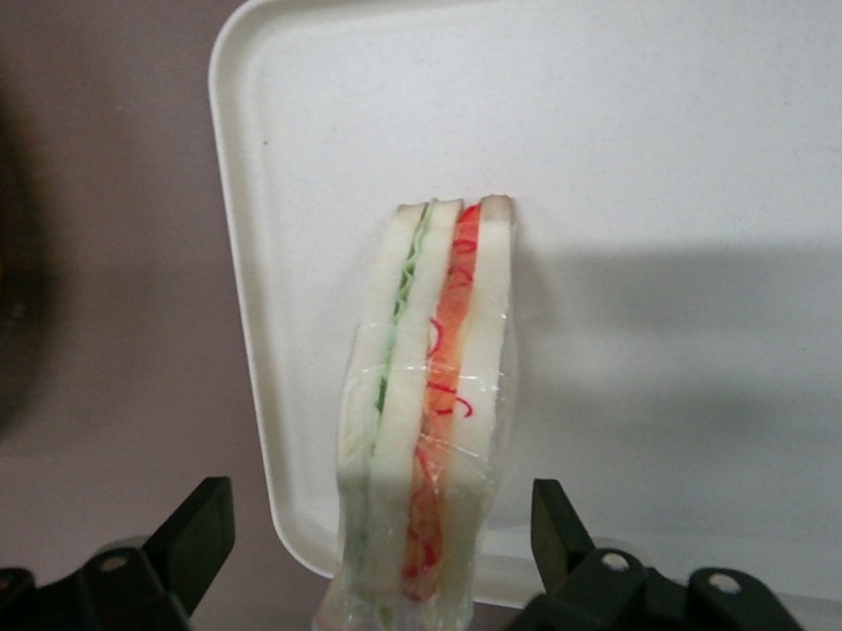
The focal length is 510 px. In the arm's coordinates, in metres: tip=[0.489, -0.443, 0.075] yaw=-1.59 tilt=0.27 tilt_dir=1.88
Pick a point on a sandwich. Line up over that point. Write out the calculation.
Sandwich: at (428, 421)
Going straight down, the gripper lands at: (386, 485)
Gap right in the image ≈ 0.015 m
Gap up in the image ≈ 0.024 m
Image right, in the arm's axes = (cos(yaw), sin(yaw)) = (cos(-1.59), sin(-1.59)) = (-0.019, -1.000)
Image up, in the arm's axes = (-sin(yaw), cos(yaw)) = (1.000, -0.019)
Move = gap right * image right + gap up * image up = 0.015 * (-0.019, -1.000) + 0.024 * (1.000, -0.019) = (0.024, -0.015) m
Goal = tip + move = (0.489, -0.443) + (0.024, -0.015) = (0.513, -0.458) m
Length of the move = sqrt(0.024^2 + (-0.015)^2) = 0.028 m
Lined up before moving (within 0.02 m)? 0.028 >= 0.02, so no
